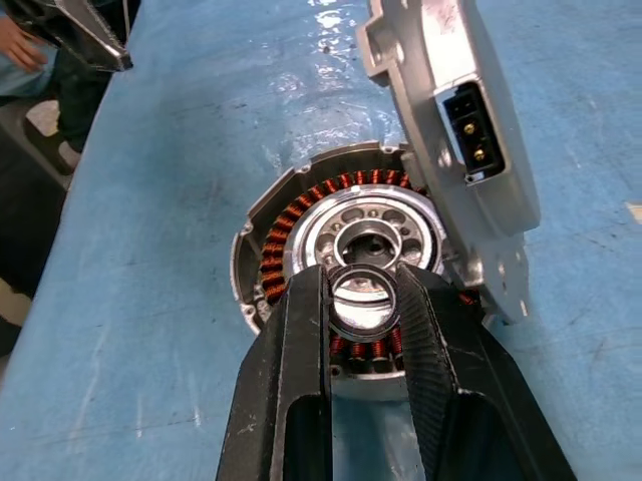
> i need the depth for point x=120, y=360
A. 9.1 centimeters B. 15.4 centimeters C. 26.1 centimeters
B
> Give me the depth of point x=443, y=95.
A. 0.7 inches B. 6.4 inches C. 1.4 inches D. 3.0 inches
D
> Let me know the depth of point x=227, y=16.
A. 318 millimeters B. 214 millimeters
A
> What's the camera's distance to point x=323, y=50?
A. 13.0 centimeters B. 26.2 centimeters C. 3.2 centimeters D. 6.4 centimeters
B
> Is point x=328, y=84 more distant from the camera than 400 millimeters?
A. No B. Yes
A
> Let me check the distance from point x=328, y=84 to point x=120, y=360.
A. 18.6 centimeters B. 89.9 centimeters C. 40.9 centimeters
A
